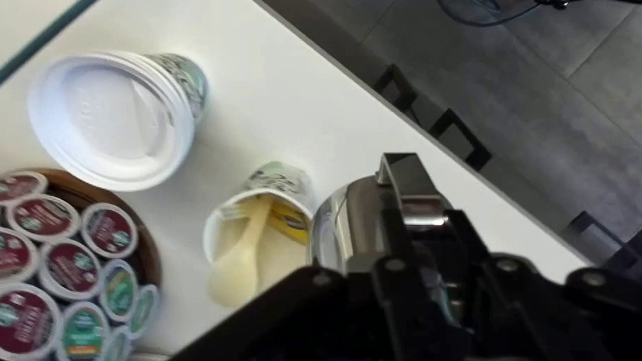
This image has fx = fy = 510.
How far is point (214, 77) from where the picture was taken? I need it in mm. Number only.

440

Between point (530, 102) and point (44, 93), which is at greater depth?

point (530, 102)

From the camera's viewpoint, is point (525, 95) closer in than point (217, 85)? Reply YES or NO.

NO

How far back is point (488, 87) relative to point (120, 312), as seen by the camera? I need it in mm. Number only.

764

How far is point (530, 102) from point (214, 77)? I need it in mm. Number only.

969

I'm wondering how far point (44, 93) is from point (120, 312). I need it in mm. Number only.

202

